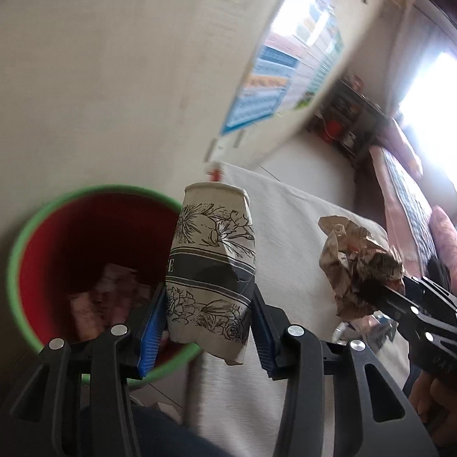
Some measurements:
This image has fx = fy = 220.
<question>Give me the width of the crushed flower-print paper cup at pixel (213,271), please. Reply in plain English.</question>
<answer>4.3 cm or so.</answer>
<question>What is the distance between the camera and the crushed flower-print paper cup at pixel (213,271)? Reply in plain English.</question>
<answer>9.7 cm or so.</answer>
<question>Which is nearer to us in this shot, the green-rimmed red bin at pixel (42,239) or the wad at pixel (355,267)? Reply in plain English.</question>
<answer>The wad is in front.</answer>
